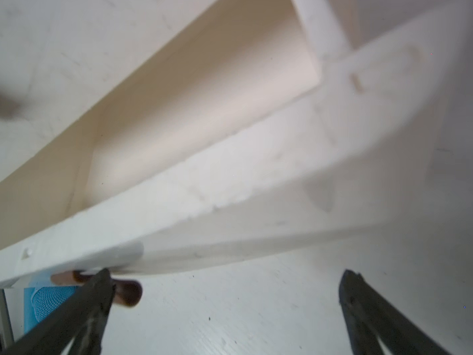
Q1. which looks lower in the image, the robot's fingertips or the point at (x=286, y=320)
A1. The point at (x=286, y=320) is lower in the image.

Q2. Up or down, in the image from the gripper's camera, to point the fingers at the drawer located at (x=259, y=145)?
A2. That's a move up.

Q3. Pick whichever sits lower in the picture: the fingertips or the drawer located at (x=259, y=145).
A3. The fingertips are lower in the picture.

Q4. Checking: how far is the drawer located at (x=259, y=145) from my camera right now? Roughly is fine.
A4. Roughly 0.05 m.

